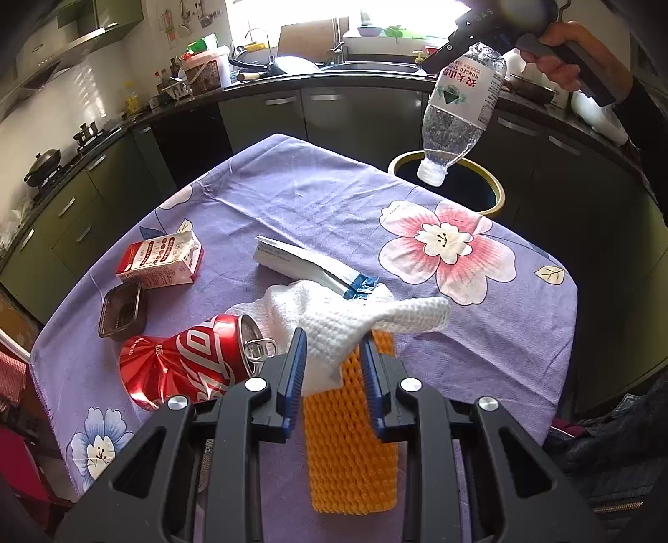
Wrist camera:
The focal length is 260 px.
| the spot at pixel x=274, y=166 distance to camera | 39.2 cm |
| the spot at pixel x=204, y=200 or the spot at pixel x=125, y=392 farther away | the spot at pixel x=204, y=200 |
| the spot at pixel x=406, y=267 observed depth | 24.6 cm |
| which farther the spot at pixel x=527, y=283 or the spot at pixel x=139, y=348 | the spot at pixel x=527, y=283 |
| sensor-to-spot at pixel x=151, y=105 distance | 126.4 cm |
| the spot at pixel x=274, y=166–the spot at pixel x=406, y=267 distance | 28.1 cm |
